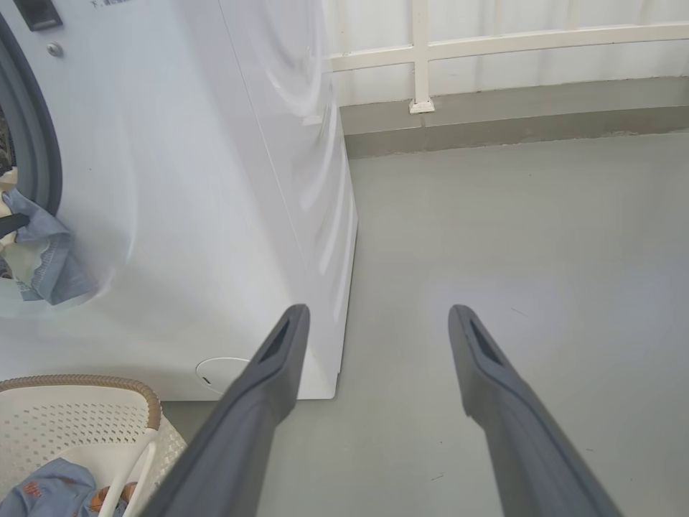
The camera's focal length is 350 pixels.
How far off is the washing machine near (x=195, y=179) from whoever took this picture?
24.6 centimeters from the camera.
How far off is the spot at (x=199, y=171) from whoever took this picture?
24.1 centimeters from the camera.
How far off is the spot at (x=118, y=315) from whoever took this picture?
36.2 centimeters from the camera.
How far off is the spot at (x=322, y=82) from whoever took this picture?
46.9 centimeters from the camera.
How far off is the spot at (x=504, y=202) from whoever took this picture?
72.1 centimeters from the camera.
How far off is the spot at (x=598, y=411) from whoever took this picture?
39.1 centimeters from the camera.
